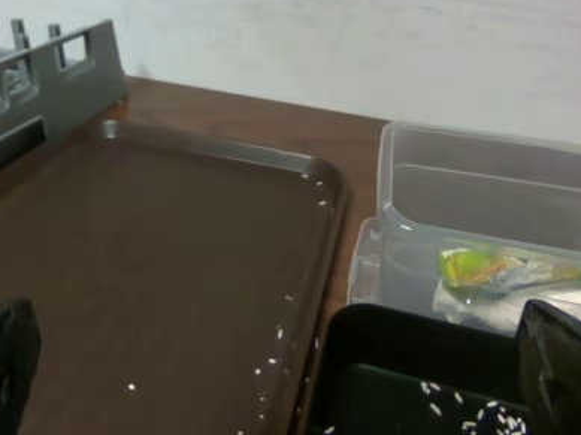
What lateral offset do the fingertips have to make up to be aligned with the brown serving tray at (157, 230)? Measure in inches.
Left 3.6 inches.
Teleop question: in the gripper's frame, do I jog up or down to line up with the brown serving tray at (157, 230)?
Down.
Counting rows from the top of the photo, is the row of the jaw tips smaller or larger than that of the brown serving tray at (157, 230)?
Larger.
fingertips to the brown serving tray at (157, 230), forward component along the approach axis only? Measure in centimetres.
Roughly 26.0 centimetres.
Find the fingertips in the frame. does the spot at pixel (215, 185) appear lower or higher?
Higher.
